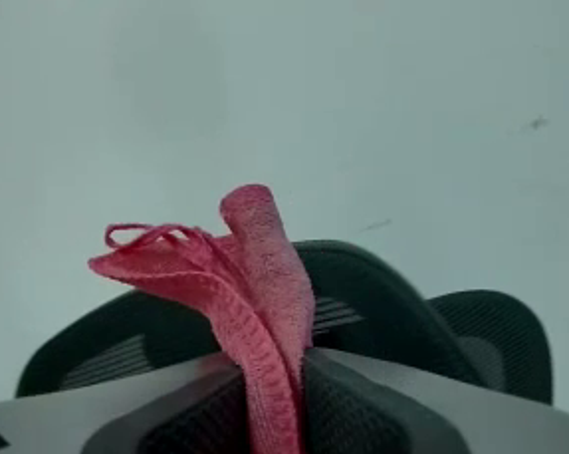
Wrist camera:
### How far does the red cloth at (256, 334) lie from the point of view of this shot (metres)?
The camera sees the red cloth at (256, 334) at a depth of 0.101 m.

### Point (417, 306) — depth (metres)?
The camera's distance to point (417, 306) comes out to 0.149 m.

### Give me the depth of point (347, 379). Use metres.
The range from the camera to point (347, 379) is 0.079 m.

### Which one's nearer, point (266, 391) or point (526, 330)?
Between point (266, 391) and point (526, 330), the one that comes first in depth is point (266, 391).

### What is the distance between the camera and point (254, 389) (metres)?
Along the camera's viewing axis, point (254, 389) is 0.095 m out.

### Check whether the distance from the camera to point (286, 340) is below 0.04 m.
No.

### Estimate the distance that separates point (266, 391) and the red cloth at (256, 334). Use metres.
The 3D distance between point (266, 391) and the red cloth at (256, 334) comes to 0.019 m.

